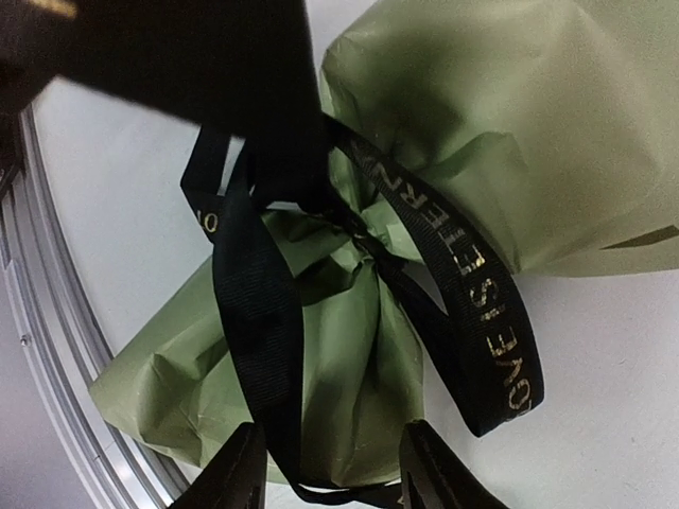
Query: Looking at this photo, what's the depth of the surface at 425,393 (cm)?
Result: Around 16.2cm.
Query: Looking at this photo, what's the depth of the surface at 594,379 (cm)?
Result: Around 13.9cm.
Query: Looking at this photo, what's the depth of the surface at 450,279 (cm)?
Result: Around 9.9cm.
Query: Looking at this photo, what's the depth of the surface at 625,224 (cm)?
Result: Around 7.5cm.
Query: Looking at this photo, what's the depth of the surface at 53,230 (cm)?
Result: Around 25.4cm.
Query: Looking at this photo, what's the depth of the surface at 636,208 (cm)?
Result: Around 7.0cm.
